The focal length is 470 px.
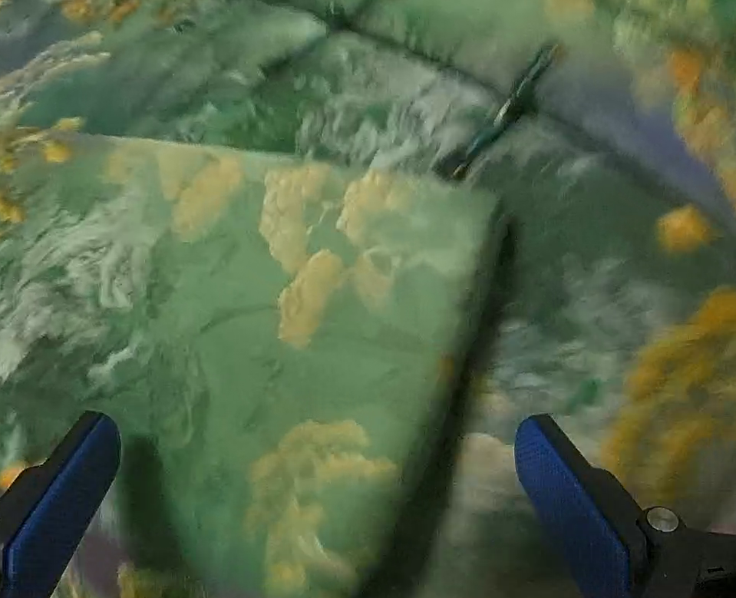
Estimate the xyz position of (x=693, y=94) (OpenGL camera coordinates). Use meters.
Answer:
(0.135, 0.080, -0.145)

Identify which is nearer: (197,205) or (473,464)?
(473,464)

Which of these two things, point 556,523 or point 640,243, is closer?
point 556,523

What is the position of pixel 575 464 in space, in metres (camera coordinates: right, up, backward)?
(0.044, -0.035, -0.089)

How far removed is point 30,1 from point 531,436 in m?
0.457

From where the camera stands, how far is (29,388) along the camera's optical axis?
0.117 metres

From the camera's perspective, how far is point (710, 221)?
12.2cm

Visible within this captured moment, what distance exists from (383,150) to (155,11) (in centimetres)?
20.7

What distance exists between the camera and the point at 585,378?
4.59 inches

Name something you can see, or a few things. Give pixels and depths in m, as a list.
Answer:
- green printed garment (288, 204): 0.134 m

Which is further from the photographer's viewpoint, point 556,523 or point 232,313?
point 232,313

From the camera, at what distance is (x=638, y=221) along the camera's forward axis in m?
0.126

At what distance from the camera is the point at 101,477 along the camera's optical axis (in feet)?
0.305

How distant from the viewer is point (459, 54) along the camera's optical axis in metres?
0.168

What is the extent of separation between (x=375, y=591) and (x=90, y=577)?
0.083 metres

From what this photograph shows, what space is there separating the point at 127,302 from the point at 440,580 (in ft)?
0.382

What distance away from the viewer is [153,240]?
135mm

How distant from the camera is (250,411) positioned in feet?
0.360
